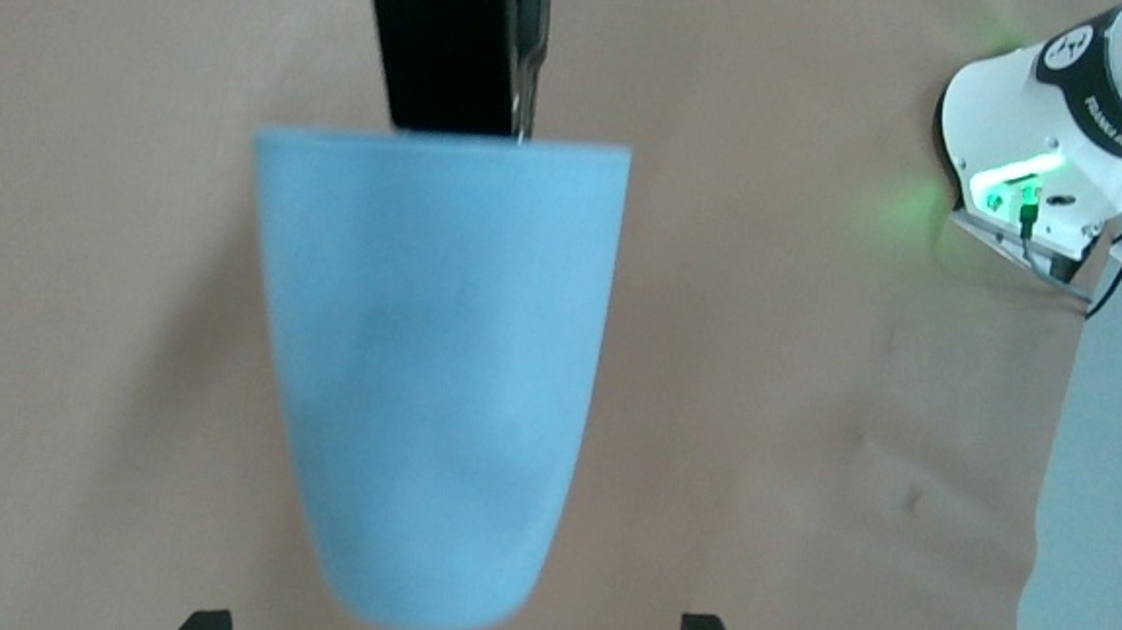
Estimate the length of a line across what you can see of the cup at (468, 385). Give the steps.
Actual size: about 8.6 cm
Endpoints: (278, 379), (590, 389)
Size in the image = sqrt((590 - 278)^2 + (389 - 379)^2) = 312 px
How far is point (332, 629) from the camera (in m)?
0.510
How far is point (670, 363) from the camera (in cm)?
61.3
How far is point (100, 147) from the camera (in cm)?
48.7
